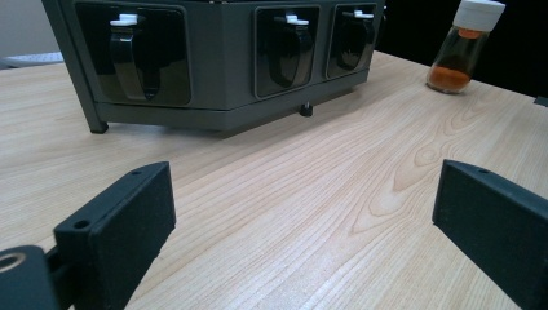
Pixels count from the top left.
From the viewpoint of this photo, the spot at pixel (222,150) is 286 mm away.
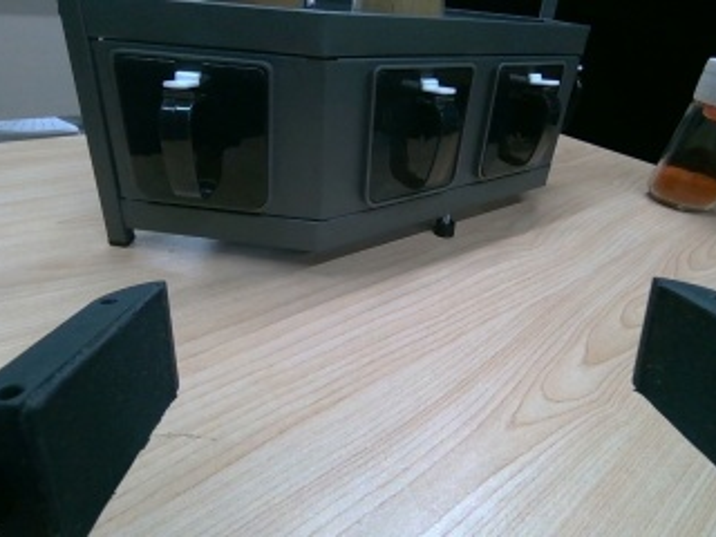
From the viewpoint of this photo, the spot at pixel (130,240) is 326 mm away.
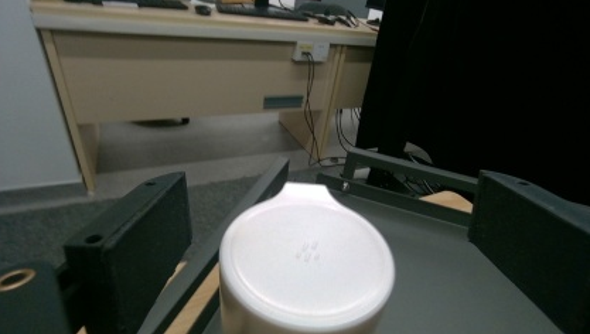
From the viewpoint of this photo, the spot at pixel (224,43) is 1302 mm away.
